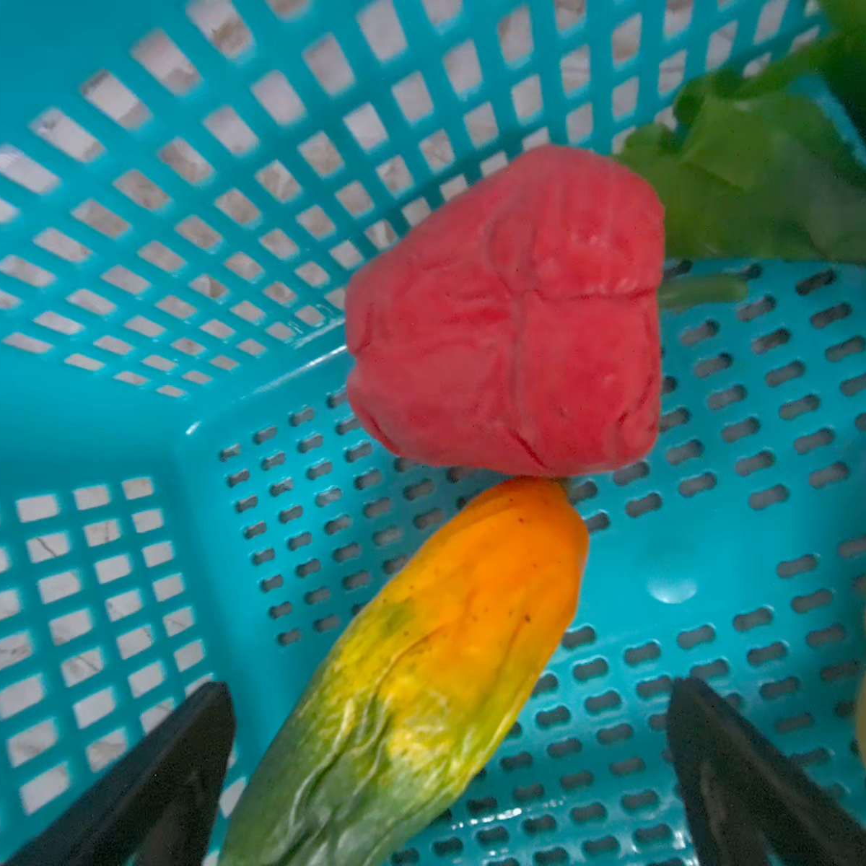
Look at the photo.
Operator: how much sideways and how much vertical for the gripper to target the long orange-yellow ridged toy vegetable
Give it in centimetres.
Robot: 0.8 centimeters to the left, 0.8 centimeters down
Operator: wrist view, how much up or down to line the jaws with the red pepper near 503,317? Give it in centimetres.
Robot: 6.3 centimeters up
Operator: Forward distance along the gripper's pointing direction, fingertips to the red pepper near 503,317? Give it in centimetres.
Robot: 3.2 centimeters
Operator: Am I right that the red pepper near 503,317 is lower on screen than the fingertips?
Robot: no
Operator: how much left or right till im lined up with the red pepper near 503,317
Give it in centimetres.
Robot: 1.1 centimeters to the right
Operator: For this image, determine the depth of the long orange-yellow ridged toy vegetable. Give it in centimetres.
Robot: 10.2 centimeters
